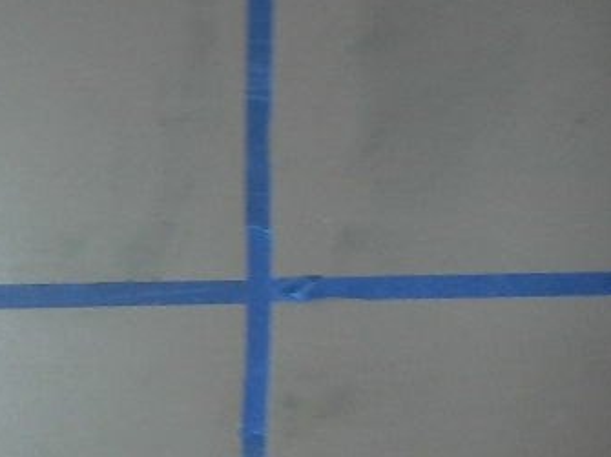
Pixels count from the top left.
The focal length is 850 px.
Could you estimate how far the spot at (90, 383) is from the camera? about 335 millimetres
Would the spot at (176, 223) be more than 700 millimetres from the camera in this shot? no
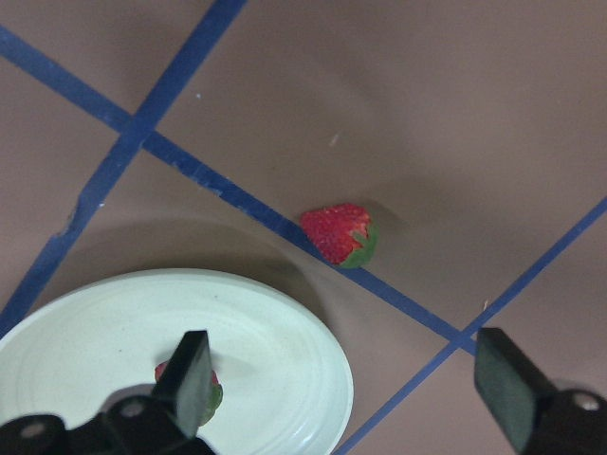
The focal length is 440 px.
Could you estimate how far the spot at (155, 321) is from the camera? about 229 millimetres
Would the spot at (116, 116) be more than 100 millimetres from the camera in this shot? yes
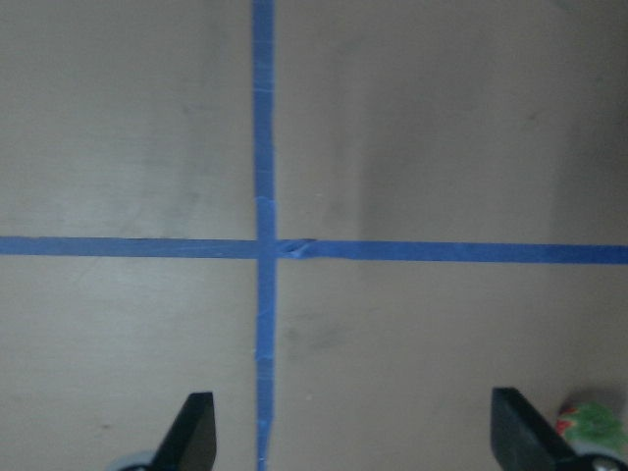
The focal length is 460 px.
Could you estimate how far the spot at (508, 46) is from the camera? about 201 millimetres
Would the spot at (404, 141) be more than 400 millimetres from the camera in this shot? no
